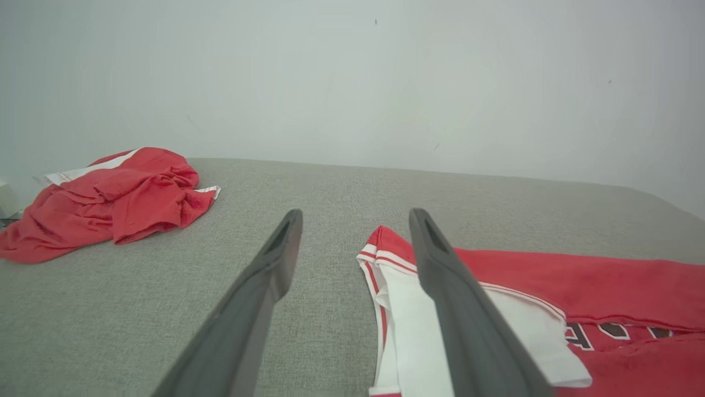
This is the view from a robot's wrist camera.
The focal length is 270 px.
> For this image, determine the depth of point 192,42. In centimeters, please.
54.8 centimetres or so.
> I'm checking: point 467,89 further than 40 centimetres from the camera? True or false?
True.
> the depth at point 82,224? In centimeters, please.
Roughly 27.1 centimetres.
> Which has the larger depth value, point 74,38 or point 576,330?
Point 74,38 is further away.
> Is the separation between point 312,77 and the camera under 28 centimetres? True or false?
False.
